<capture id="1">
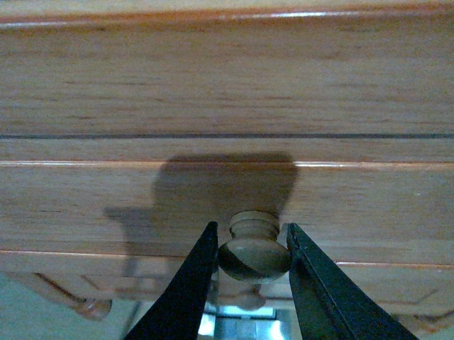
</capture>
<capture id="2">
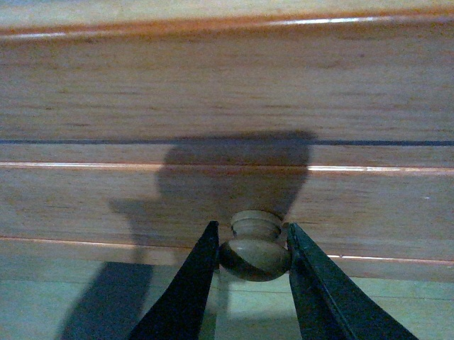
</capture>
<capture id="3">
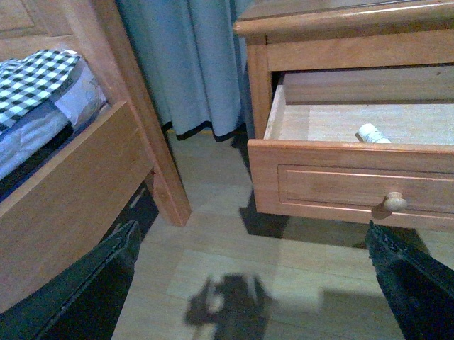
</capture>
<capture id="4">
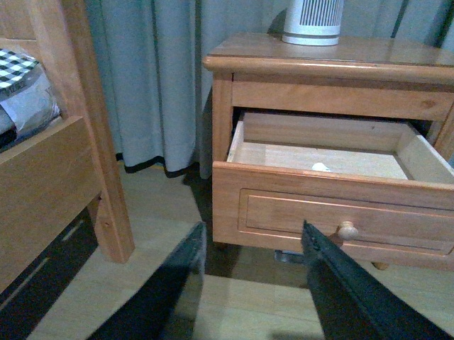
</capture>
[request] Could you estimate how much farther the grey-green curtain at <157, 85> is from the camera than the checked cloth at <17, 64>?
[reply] 48.5 centimeters
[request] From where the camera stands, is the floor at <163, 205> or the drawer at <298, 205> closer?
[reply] The drawer
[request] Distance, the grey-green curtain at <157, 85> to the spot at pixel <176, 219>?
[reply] 43.6 centimeters
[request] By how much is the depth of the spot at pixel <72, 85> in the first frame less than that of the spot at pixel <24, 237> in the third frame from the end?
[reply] 8.2 centimeters
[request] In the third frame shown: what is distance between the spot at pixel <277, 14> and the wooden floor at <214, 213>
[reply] 54.2 centimeters
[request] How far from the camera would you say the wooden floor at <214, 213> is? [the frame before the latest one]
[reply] 82.1 centimeters
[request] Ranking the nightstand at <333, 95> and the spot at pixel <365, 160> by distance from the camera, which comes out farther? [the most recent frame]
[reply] The spot at pixel <365, 160>
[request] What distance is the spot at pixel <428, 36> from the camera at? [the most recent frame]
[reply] 71.3 centimeters
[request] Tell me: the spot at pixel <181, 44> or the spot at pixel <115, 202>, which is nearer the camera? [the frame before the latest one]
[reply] The spot at pixel <115, 202>
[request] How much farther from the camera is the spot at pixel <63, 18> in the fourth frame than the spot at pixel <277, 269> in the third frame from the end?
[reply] 33.8 centimeters
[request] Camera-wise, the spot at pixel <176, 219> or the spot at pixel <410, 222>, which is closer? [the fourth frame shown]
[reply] The spot at pixel <410, 222>
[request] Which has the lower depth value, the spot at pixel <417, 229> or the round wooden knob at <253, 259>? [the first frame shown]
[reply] The round wooden knob at <253, 259>
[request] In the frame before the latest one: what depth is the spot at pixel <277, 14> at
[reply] 43.2 centimeters
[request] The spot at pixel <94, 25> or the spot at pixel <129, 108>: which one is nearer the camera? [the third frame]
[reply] The spot at pixel <94, 25>
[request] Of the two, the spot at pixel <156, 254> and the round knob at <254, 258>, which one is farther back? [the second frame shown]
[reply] The spot at pixel <156, 254>
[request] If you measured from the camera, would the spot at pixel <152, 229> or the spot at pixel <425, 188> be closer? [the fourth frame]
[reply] The spot at pixel <425, 188>
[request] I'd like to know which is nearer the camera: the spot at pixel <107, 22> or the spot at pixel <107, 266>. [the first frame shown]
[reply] The spot at pixel <107, 22>
